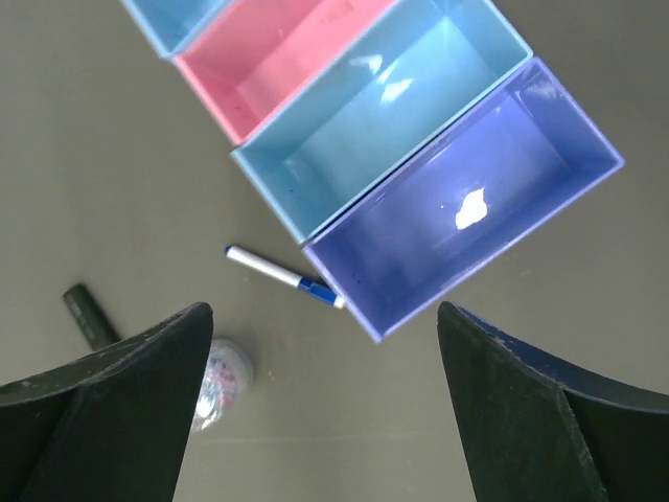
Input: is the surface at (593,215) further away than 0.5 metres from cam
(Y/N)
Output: N
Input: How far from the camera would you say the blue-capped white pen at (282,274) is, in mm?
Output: About 334 millimetres.
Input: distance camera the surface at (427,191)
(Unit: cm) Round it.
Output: Roughly 30 centimetres from the viewpoint.
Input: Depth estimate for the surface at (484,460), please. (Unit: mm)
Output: It's 104 millimetres away.
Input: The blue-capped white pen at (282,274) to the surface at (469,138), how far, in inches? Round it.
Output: About 7 inches, straight-line.
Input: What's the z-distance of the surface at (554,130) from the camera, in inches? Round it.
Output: Approximately 10 inches.
